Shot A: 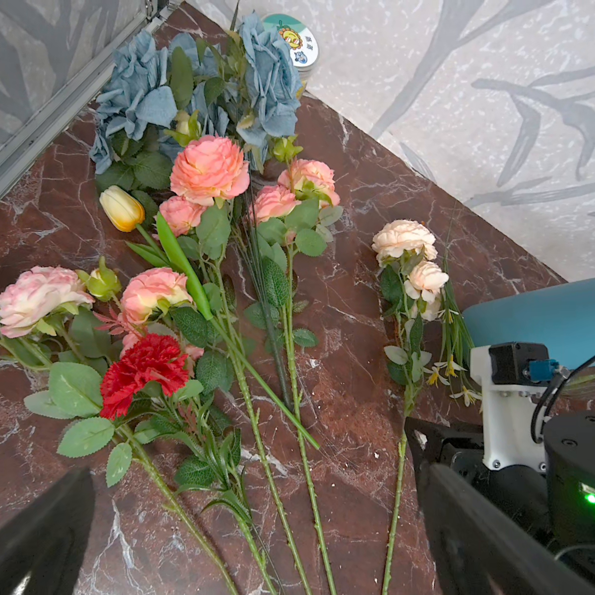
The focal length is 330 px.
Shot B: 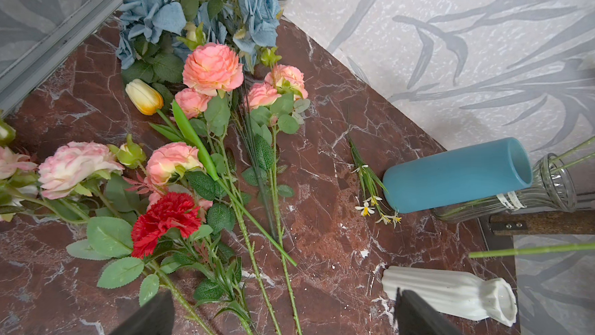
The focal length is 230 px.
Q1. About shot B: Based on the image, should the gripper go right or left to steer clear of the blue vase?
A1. Left

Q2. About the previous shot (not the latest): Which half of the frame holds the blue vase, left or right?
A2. Right

